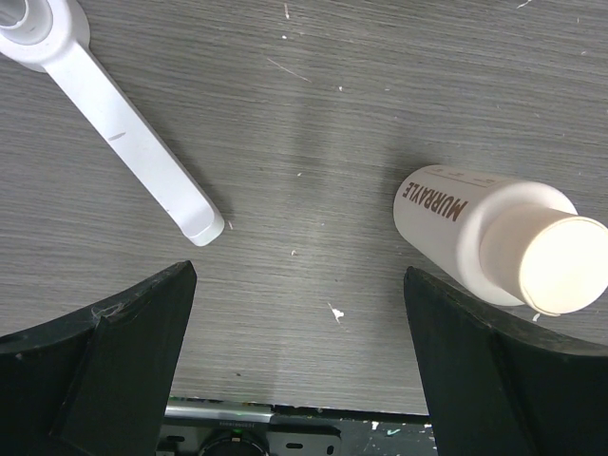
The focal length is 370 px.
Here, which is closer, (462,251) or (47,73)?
(462,251)

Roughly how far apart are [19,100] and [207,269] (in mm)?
187

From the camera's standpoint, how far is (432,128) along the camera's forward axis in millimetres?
297

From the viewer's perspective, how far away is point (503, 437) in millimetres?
78

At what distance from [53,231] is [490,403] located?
1.069 feet

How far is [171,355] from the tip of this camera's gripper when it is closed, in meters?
0.055

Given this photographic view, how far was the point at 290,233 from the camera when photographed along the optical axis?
310 mm

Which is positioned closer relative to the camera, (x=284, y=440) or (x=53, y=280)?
(x=53, y=280)

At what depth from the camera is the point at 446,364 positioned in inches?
4.20

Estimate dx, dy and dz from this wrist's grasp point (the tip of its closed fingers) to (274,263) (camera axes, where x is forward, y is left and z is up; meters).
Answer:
(0.166, 0.023, -0.012)

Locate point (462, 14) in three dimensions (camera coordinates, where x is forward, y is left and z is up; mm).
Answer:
(278, -120, 162)

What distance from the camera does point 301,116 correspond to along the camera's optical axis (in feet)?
0.945

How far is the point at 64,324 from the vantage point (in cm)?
8.3

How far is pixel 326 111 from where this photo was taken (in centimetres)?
28.8

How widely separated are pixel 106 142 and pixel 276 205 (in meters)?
0.132

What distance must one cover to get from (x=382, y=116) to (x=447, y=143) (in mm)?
59

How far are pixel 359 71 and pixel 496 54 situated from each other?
10.9cm

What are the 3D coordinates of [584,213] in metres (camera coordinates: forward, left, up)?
(0.323, -0.247, 0.014)

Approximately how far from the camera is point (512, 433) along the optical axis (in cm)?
7.5

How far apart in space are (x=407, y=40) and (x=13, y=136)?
0.306 metres

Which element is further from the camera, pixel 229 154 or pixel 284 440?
pixel 284 440

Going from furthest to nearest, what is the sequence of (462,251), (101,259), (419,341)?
(101,259) → (462,251) → (419,341)

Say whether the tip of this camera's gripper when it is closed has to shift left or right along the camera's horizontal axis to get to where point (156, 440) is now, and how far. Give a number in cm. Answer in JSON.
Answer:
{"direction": "left", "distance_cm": 4.4}

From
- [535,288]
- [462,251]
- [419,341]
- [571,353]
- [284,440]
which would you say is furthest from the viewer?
[284,440]

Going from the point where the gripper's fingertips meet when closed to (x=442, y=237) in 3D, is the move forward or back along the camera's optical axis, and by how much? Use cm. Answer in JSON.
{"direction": "forward", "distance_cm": 6.3}

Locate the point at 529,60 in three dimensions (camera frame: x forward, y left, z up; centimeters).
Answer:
(28.9, -17.8, 13.3)

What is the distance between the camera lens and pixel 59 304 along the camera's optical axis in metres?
0.311
